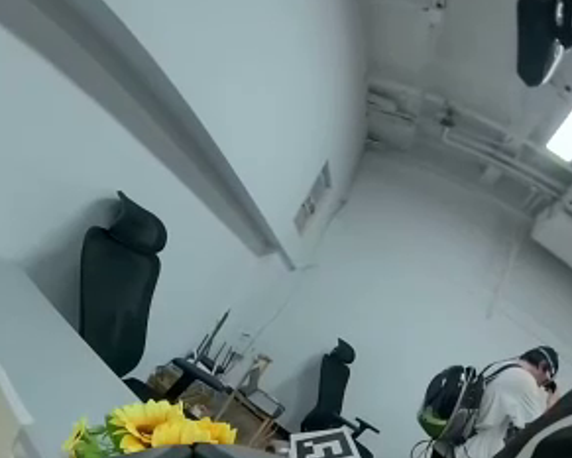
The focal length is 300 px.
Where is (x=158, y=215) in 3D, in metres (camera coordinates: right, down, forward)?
(-0.531, -0.076, 1.198)

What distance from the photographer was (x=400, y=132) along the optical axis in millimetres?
2839

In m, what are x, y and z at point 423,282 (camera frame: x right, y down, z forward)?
(1.249, 0.425, 2.699)

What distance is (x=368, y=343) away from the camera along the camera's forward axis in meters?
2.578

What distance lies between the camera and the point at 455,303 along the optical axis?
2588 mm

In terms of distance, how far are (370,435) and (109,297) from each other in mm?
2527

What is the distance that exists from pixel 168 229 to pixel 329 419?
1.832m

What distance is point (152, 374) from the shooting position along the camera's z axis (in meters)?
1.623

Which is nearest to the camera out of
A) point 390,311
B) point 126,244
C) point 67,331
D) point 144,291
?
point 67,331

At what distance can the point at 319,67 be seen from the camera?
1673 mm

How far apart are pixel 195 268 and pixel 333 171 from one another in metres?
1.478

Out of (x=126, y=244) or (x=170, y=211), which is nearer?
(x=126, y=244)

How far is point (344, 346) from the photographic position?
2.434m

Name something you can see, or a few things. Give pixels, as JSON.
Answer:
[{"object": "flowers", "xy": [152, 431]}]

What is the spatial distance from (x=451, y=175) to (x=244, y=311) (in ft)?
7.936

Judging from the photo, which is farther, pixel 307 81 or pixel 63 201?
pixel 307 81

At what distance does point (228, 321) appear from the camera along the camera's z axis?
2282 mm

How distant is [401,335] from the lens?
2.562 meters
